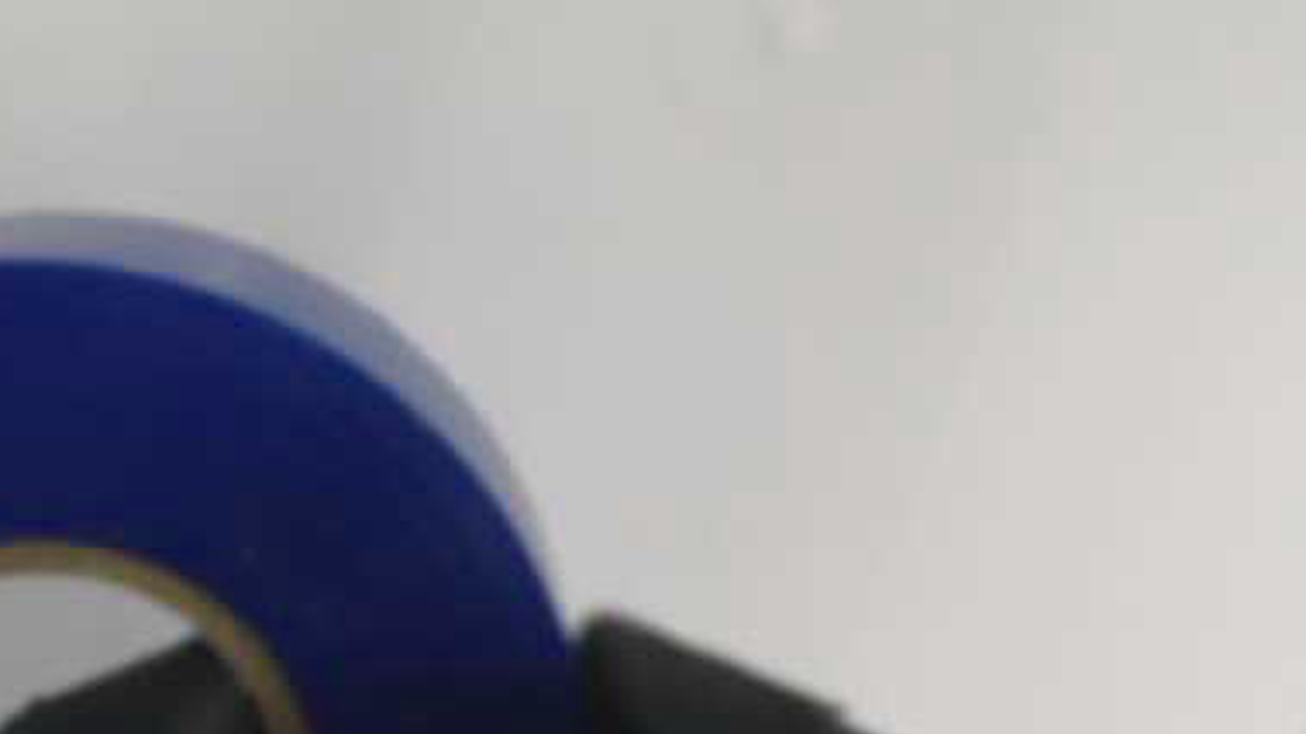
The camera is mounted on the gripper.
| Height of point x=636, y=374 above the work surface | 0.0 inches |
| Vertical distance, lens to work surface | 8.0 inches |
